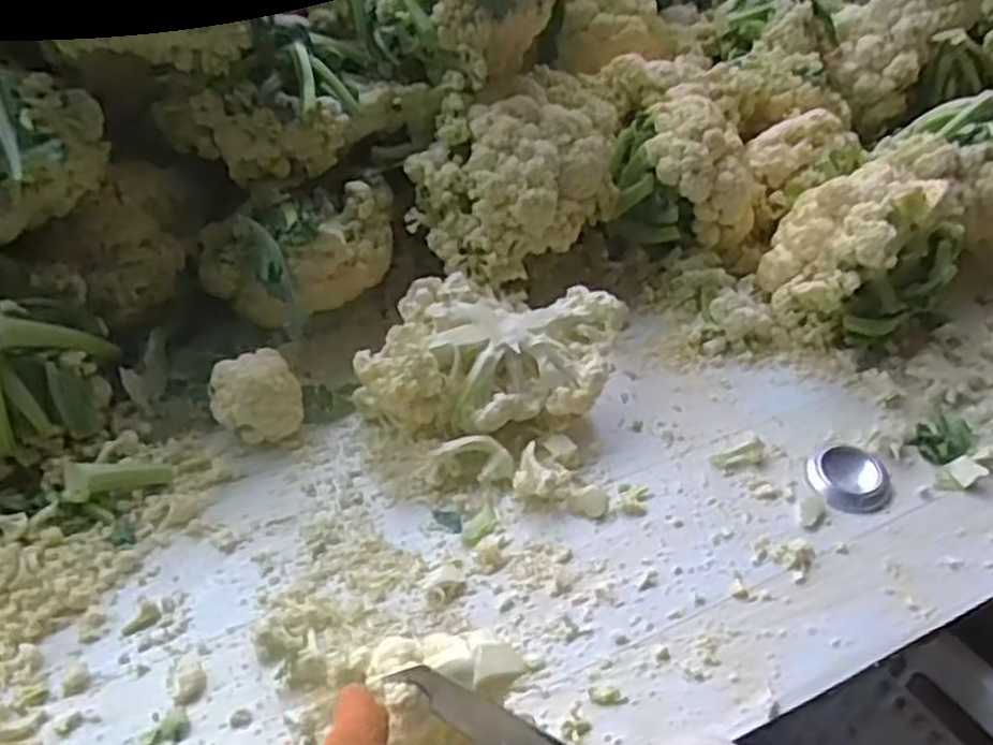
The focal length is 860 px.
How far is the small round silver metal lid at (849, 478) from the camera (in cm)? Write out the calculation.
Endpoints: (806, 478), (890, 479)
Actual size ~ 6.6 cm
Size in the image = sqrt((890 - 806)**2 + (479 - 478)**2) = 84 px
Depth = focal length * actual size / size in the image = 860 * 6.6 / 84 = 67.6 cm
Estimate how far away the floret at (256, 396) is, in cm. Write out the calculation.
Endpoints: (258, 349), (258, 444)
Actual size ~ 7.2 cm
Size in the image = 444 - 349 = 95 px
Depth = focal length * actual size / size in the image = 860 * 7.2 / 95 = 65.2 cm
